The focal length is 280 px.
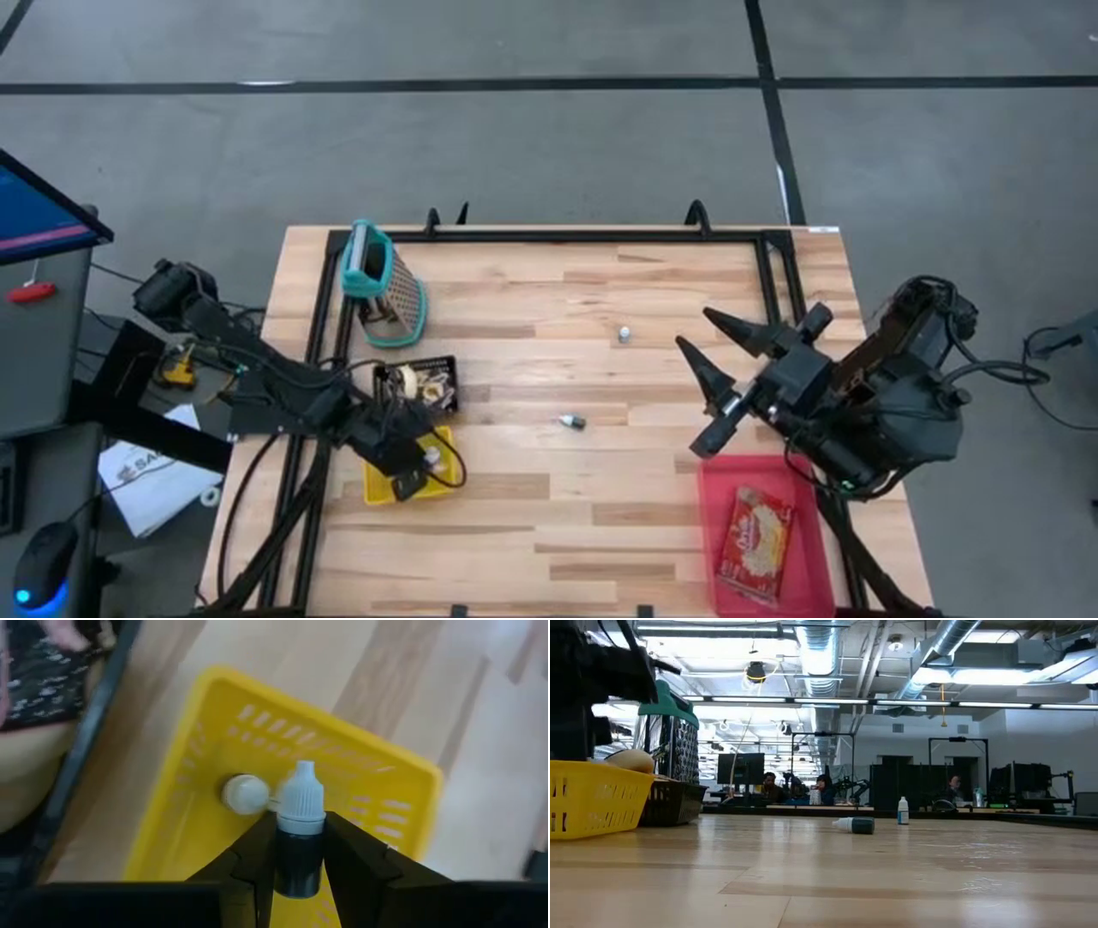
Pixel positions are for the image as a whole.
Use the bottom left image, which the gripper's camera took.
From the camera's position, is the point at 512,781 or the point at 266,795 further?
the point at 512,781

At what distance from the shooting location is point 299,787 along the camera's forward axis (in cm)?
9.4

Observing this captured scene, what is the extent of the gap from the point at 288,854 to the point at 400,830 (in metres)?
0.072

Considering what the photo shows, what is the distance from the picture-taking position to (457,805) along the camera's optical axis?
0.215 metres

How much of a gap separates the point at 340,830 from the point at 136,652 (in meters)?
0.134

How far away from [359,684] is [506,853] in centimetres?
19.6

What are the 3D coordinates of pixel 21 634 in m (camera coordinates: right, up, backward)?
(-0.076, 0.043, -0.082)

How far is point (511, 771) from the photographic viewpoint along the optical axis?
0.236 meters

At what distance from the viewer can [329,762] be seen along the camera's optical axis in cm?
15.3

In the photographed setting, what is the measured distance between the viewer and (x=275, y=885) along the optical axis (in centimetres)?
9.6

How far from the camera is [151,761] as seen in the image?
0.143 m

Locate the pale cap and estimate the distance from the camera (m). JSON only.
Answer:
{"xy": [300, 796], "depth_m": 0.093}

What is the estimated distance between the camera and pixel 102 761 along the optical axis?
13.6 cm

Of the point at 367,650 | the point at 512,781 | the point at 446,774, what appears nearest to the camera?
the point at 367,650

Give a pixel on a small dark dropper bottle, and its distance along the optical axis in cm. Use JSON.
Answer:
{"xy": [300, 837], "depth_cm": 9.1}

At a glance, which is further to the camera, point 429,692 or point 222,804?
point 429,692

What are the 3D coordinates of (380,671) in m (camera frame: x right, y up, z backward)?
(0.073, 0.073, -0.191)

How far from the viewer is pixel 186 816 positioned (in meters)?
0.145

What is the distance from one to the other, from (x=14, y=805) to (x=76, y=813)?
0.034 m

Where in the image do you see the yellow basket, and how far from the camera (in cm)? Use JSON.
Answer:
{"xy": [206, 843], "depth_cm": 14.9}
